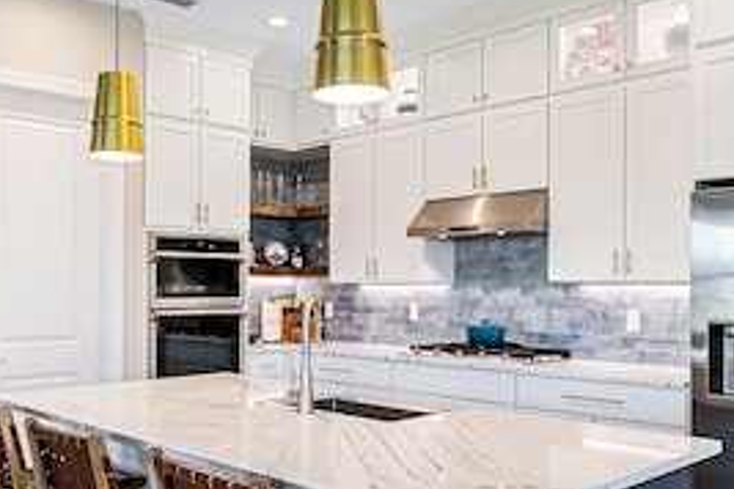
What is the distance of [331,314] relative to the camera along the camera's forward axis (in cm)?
617

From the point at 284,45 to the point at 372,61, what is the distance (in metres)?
3.70

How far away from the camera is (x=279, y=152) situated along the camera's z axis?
6.09 metres

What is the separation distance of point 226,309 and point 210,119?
122 centimetres

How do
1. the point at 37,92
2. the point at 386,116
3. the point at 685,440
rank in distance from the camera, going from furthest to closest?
the point at 386,116 > the point at 37,92 > the point at 685,440

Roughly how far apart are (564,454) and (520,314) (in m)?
2.97

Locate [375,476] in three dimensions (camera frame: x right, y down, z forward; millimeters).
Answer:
(15, 510, 1786)

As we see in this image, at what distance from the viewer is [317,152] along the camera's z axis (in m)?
6.13

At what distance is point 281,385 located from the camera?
10.6 ft

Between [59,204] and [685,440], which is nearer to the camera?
[685,440]

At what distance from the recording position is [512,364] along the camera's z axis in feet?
14.0

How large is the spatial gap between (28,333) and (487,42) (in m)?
3.09

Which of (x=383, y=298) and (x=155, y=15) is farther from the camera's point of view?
(x=383, y=298)

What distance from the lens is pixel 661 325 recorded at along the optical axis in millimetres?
4349

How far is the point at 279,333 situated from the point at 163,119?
68.5 inches

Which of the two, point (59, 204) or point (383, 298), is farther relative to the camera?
point (383, 298)

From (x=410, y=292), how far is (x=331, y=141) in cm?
118

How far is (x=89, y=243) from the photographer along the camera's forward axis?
474 cm

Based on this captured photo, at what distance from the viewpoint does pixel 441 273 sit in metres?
5.25

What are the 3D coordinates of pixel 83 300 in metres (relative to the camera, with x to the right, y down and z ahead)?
(-1.66, 0.33, 4.70)

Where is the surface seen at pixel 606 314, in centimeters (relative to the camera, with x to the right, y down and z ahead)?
(130, 39, 458)

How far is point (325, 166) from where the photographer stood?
6227 mm

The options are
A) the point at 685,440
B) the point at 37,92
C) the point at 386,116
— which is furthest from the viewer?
the point at 386,116
